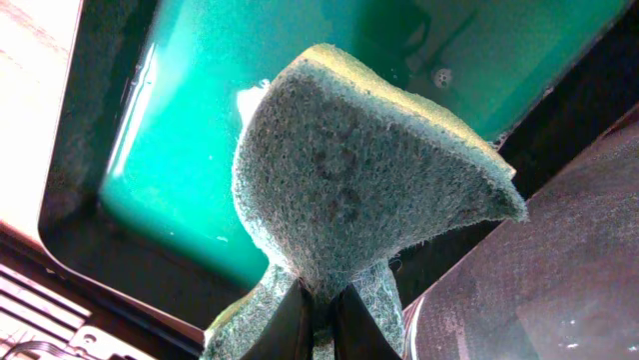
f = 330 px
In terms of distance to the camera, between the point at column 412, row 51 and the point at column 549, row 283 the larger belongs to the point at column 549, row 283.
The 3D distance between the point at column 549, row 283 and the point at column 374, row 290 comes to 17 centimeters.
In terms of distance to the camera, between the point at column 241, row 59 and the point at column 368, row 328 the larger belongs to the point at column 241, row 59.
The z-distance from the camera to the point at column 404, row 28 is 15 centimeters.
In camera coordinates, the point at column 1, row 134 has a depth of 20 centimeters.
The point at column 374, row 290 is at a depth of 10 centimeters.
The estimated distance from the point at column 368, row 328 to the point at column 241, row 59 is 14 centimeters.
